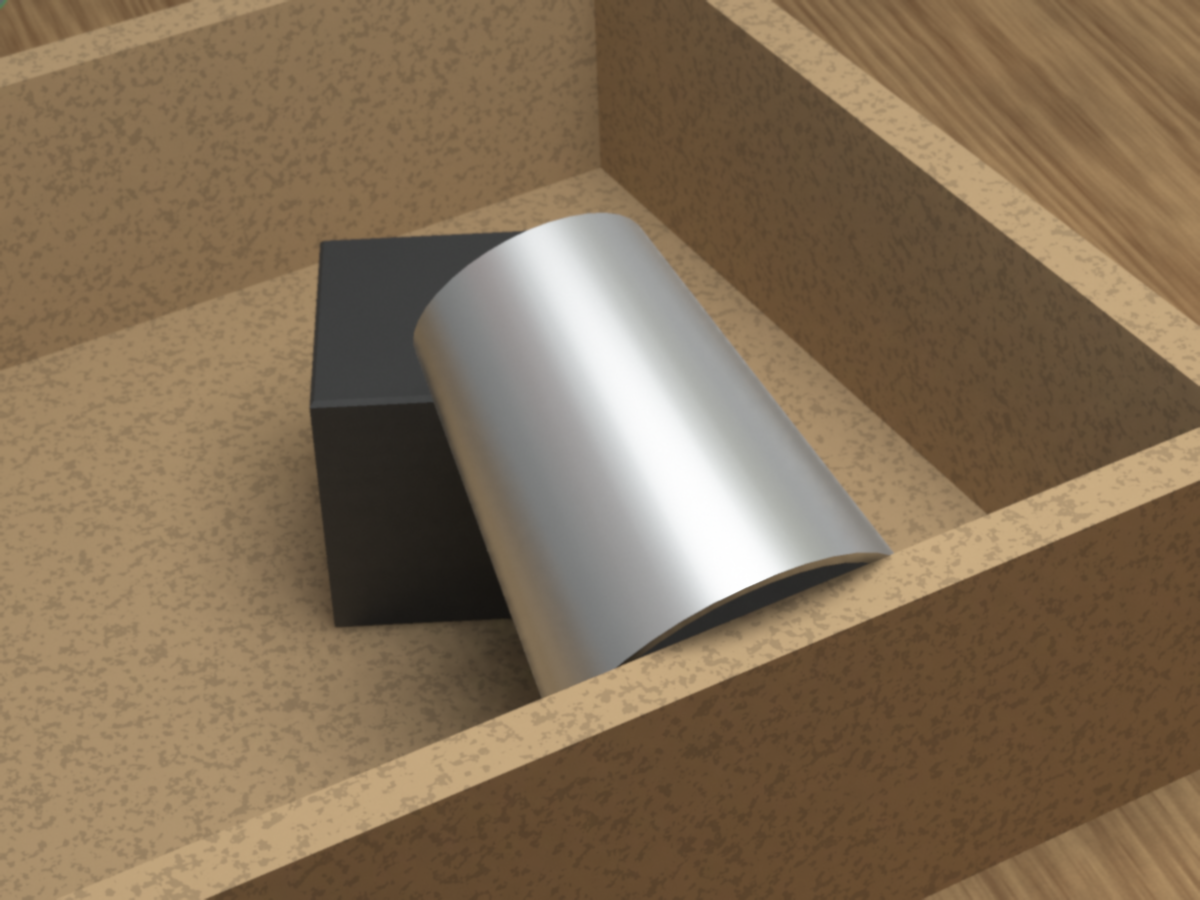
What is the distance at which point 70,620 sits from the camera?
2.046 feet

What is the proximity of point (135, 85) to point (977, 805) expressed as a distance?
258 millimetres

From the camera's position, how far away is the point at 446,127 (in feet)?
2.375

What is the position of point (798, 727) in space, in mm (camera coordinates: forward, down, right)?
(511, 47, 34)

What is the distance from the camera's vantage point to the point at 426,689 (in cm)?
60.3

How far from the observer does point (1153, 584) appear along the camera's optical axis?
0.542 m

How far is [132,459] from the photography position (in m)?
0.666

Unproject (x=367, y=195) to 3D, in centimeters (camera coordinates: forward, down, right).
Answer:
(72.3, -6.1, -5.6)

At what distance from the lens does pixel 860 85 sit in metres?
0.644

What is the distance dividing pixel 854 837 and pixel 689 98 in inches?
8.81

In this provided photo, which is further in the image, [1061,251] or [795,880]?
[1061,251]

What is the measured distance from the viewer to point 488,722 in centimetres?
48.9

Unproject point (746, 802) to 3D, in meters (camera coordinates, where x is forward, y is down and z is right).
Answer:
(0.515, 0.060, 0.025)

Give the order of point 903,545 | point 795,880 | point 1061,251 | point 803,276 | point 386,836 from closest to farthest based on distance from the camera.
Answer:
point 386,836 → point 795,880 → point 1061,251 → point 903,545 → point 803,276

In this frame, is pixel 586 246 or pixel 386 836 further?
pixel 586 246

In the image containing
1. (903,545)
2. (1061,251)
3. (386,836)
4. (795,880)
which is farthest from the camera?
(903,545)

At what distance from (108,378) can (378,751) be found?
0.145 m

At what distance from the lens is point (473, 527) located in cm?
60.3

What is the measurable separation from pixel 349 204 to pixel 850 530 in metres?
0.243

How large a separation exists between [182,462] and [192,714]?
8.3cm

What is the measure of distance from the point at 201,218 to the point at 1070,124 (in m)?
0.227

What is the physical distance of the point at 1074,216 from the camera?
73.6cm

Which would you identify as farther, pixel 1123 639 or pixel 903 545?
pixel 903 545
